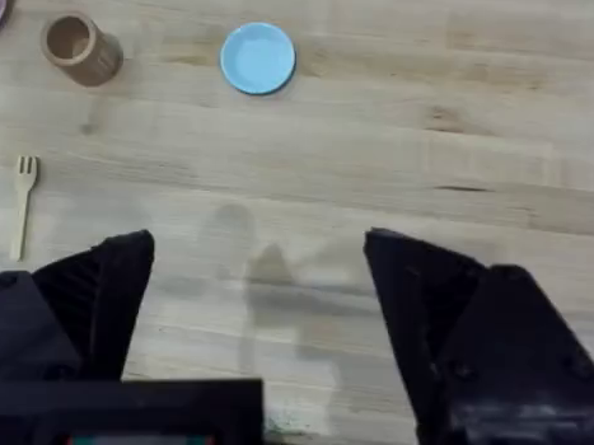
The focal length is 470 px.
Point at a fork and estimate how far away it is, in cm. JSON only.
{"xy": [26, 173], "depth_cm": 51.0}
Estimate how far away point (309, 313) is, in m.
0.48
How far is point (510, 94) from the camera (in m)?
0.49
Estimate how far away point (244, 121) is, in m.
0.50
